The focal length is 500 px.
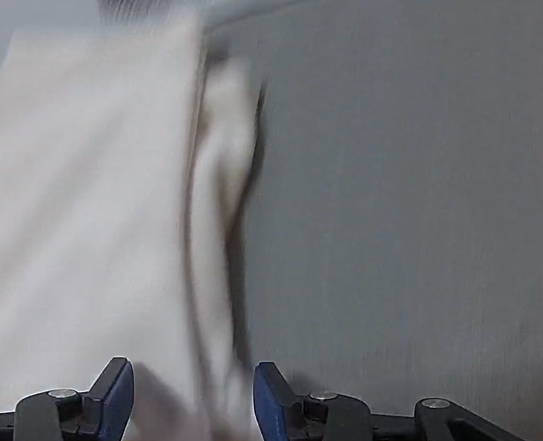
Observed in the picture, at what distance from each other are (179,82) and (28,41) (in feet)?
0.427

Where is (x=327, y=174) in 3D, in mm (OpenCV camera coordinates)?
(25, -20, 222)

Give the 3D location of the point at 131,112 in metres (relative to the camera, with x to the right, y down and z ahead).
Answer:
(-0.065, -0.051, 0.230)

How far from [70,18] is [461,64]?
0.235 meters

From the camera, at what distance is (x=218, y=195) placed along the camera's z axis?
0.215 m

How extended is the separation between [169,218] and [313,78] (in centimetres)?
10.1

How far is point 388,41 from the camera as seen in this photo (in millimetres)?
246

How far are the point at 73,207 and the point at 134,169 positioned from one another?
0.106 ft

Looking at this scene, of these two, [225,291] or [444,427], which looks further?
[225,291]

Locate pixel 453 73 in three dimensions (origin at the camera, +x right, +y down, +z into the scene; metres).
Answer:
(0.090, -0.072, 0.233)

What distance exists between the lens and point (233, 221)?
21.7 centimetres

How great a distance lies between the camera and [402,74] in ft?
0.776

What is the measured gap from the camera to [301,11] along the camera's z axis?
0.860 feet

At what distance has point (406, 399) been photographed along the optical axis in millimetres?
179

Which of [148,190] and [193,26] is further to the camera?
[193,26]

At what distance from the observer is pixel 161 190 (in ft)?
0.689

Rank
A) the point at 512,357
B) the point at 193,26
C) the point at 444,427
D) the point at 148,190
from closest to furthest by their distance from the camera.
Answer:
the point at 444,427 → the point at 512,357 → the point at 148,190 → the point at 193,26

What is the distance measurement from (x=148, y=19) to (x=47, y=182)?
0.121 metres

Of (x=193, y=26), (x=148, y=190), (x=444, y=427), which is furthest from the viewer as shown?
(x=193, y=26)

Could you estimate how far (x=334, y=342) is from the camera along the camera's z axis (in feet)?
0.630

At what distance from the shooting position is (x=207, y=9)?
274 millimetres

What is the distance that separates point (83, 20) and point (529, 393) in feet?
1.024

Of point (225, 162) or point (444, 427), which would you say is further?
point (225, 162)
